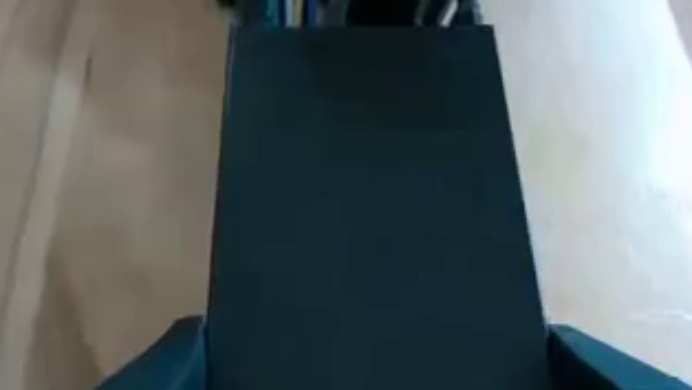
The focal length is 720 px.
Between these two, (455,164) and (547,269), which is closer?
(455,164)

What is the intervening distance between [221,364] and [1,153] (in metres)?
0.097

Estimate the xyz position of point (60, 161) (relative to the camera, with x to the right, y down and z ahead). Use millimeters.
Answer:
(-65, -7, 162)

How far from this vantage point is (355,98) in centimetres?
11.8

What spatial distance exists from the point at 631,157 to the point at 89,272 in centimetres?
15.0

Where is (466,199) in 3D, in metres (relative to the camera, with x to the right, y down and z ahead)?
(0.018, 0.001, 0.107)

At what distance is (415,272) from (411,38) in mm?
46

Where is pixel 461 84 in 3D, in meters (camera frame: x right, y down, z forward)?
(0.019, -0.018, 0.121)

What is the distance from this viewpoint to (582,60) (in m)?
0.225

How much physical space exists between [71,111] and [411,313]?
0.111 metres

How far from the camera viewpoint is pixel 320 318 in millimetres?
96

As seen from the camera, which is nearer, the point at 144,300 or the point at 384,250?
the point at 384,250

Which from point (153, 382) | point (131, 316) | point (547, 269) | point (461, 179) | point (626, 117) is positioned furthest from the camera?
point (626, 117)

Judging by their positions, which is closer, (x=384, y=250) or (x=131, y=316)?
(x=384, y=250)

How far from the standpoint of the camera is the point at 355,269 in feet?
0.326

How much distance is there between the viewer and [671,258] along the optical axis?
19.0 cm

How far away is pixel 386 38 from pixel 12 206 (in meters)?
0.089

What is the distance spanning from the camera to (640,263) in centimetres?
18.7

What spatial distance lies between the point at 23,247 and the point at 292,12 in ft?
0.254

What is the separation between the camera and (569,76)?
22.0cm

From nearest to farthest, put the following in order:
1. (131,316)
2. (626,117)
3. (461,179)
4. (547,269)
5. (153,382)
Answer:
(153,382) → (461,179) → (131,316) → (547,269) → (626,117)

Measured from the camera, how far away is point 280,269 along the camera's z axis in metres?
0.099

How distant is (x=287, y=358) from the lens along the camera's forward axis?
92mm
